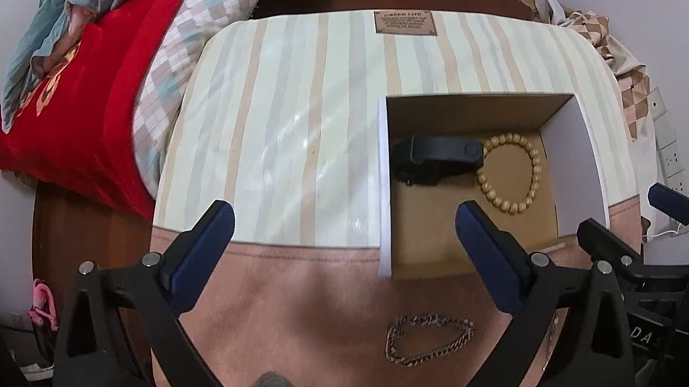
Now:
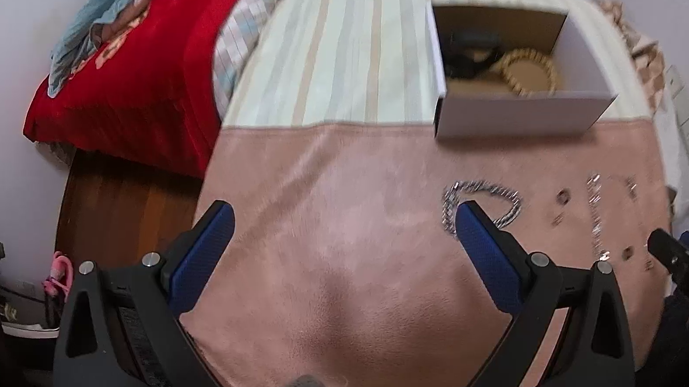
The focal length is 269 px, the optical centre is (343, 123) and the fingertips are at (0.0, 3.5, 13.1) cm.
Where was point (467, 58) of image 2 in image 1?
[430, 168]
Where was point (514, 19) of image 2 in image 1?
[495, 105]
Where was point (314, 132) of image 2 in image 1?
[245, 251]
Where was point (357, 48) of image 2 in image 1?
[291, 129]
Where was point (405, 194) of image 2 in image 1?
[347, 326]
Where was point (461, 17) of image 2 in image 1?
[423, 108]
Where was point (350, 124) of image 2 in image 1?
[284, 246]
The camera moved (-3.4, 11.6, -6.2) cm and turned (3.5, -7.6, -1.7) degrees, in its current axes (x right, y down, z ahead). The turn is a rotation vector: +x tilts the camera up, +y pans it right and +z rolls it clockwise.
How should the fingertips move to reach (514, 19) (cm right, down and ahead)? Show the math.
Same point in image 1: (495, 105)
Lens distortion: too large to triangulate
Depth by eye ~ 23.6 cm
Right of the camera ~ 18.9 cm
Down from the camera ~ -11.5 cm
From the fingertips = (right, down, depth) - fingertips = (18.9, -11.5, 23.6) - (0.0, 3.5, 13.1) = (18.9, -15.0, 10.5) cm
Between the fingers? no
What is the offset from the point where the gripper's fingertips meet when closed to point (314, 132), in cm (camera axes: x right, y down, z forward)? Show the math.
Same point in image 1: (245, 251)
Lens distortion: too large to triangulate
Depth by eye ~ 27.7 cm
Right of the camera = (x - centre x) * depth / focal length = (314 - 343) * 27.7 / 269 = -3.0 cm
Down from the camera = (y - centre y) * depth / focal length = (132 - 123) * 27.7 / 269 = 0.9 cm
From the fingertips = (right, down, depth) - fingertips = (-3.0, 0.9, 27.7) - (0.0, 3.5, 13.1) = (-3.0, -2.6, 14.6) cm
Between the fingers? no
